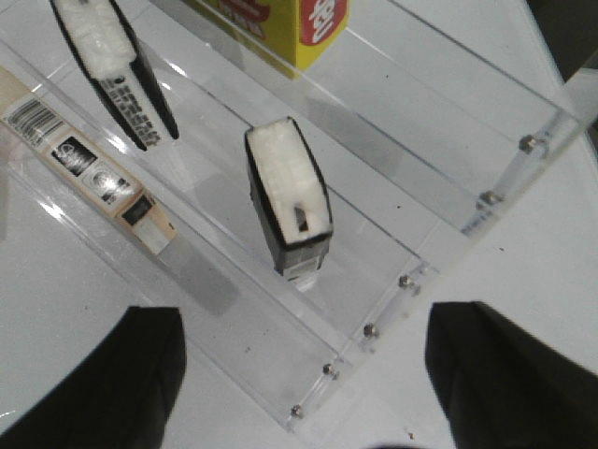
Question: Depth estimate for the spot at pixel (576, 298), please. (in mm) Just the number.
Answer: 327

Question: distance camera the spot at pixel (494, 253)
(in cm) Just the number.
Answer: 33.5

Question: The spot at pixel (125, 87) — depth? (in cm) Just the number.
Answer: 21.2

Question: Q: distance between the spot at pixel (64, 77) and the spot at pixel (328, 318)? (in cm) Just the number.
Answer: 27.4

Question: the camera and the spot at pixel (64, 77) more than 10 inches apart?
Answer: yes

